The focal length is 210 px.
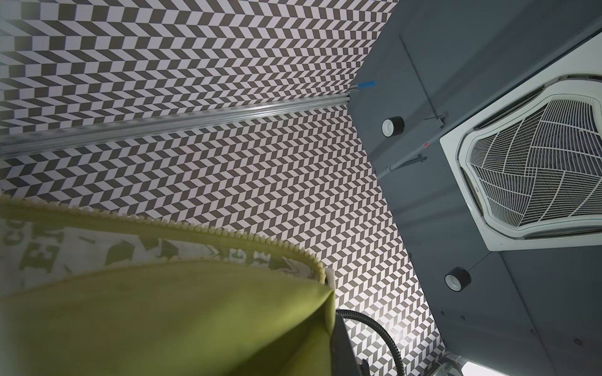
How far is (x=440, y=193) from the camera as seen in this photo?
1.532 metres

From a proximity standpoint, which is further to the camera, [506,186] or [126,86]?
[506,186]

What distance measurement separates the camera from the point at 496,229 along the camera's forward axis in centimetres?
105.0

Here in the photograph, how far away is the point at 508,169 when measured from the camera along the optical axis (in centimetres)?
89.9

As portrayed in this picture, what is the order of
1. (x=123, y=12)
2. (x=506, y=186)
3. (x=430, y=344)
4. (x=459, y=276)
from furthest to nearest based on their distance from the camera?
1. (x=459, y=276)
2. (x=506, y=186)
3. (x=430, y=344)
4. (x=123, y=12)

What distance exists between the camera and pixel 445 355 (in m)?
0.795

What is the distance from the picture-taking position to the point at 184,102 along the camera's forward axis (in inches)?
22.66

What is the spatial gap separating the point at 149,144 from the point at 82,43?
26.0 centimetres

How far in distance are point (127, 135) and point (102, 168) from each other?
3.92 inches

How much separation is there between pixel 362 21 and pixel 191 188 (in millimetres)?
642

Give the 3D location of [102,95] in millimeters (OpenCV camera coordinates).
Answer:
(-473, -216, 463)

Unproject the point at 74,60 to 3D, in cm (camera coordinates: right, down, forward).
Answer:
(-44.2, -23.8, 38.6)

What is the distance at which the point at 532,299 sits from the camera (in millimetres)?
1337

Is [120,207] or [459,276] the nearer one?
[120,207]

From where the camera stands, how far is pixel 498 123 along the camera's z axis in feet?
2.824

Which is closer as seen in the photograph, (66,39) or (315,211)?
(66,39)

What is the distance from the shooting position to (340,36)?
0.575 meters

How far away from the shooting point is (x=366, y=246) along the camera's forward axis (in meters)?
0.757

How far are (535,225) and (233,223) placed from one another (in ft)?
4.013

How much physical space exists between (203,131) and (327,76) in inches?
17.23

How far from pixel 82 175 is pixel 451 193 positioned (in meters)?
1.793

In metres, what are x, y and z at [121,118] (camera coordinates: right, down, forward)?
(-0.505, -0.198, 0.543)

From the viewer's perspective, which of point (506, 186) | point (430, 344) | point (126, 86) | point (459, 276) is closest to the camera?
point (126, 86)
